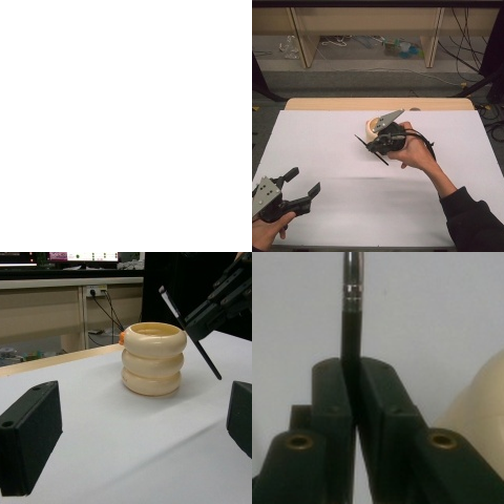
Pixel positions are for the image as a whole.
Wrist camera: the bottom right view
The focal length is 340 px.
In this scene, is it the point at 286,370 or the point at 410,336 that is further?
the point at 410,336

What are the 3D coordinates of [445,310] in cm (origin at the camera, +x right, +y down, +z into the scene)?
(5.5, -5.7, 30.1)

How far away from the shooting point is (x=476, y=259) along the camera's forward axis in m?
0.339

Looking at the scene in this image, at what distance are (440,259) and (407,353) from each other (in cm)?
11.5

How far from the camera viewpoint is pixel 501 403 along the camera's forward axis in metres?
0.151

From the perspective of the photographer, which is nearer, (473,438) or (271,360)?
(473,438)

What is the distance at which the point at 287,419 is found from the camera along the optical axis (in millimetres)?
228

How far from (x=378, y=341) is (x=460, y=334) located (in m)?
0.069

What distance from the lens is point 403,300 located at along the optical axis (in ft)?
0.983

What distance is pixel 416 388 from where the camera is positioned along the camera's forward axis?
0.261m

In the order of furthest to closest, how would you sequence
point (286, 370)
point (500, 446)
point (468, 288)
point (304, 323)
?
point (468, 288) > point (304, 323) > point (286, 370) > point (500, 446)

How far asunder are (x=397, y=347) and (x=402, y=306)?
1.66 inches

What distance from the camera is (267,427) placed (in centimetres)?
22.4

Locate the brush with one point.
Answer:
(350,269)

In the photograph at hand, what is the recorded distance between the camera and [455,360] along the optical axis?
11.02 inches

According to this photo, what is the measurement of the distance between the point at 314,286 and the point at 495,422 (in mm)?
198

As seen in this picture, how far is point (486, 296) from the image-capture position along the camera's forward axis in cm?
31.8

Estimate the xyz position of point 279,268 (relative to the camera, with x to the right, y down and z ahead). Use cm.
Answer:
(-8.7, -9.8, 29.1)
